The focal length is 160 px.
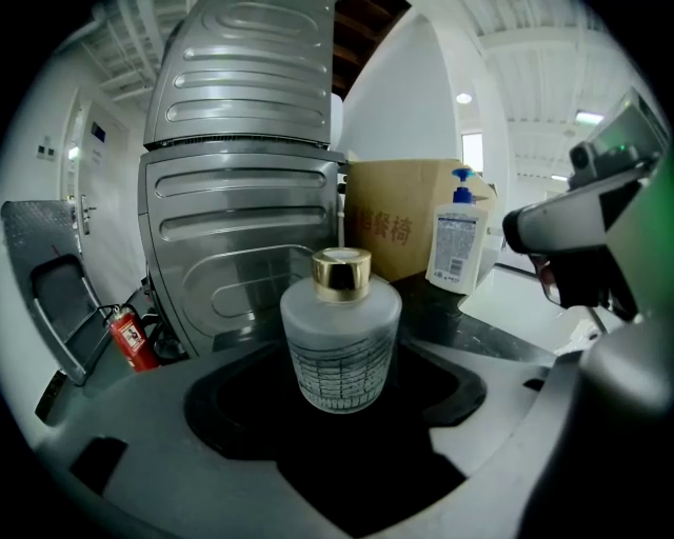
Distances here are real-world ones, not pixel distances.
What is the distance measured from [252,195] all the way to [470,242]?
429 millimetres

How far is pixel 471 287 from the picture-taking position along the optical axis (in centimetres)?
21.6

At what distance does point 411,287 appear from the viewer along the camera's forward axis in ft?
0.87

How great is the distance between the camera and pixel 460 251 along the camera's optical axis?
20.9 cm

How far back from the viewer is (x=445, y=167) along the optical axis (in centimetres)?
34.3

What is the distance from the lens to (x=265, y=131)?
27.8 cm

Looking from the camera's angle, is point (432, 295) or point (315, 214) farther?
point (315, 214)

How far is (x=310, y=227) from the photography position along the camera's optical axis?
0.42m

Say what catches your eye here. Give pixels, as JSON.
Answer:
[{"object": "gold cap", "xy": [341, 272]}, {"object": "bottle", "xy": [341, 342]}]

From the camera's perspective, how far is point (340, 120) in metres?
1.37

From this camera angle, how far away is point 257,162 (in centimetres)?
29.7

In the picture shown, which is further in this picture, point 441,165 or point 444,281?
point 441,165

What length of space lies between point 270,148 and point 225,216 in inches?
7.28

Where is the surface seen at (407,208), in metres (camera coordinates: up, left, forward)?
(0.185, -0.213, 0.463)

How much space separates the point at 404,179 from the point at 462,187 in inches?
11.35

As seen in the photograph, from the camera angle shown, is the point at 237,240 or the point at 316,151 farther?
the point at 316,151

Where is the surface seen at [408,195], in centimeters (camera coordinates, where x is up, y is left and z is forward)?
(22.6, -21.3, 44.9)

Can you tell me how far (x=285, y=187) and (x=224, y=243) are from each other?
0.20m
